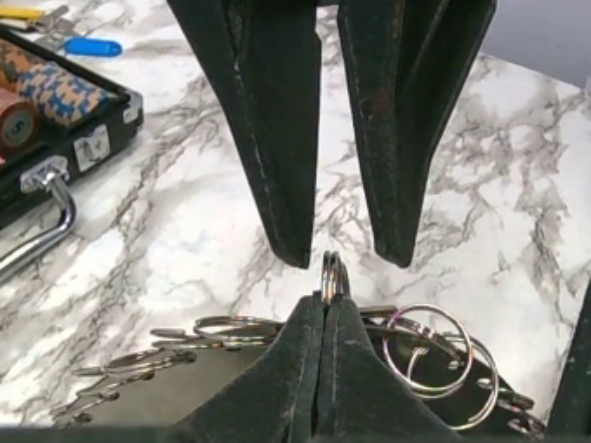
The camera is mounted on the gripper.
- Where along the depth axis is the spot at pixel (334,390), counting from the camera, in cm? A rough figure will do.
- It's about 9 cm away.
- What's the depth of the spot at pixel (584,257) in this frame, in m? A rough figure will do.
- About 0.49 m.
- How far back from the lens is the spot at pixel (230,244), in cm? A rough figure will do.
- 46 cm or so.
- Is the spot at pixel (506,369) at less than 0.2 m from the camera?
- nope
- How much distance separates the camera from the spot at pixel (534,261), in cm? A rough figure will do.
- 48 cm from the camera.
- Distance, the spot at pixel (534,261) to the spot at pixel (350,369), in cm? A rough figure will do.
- They're about 41 cm apart.
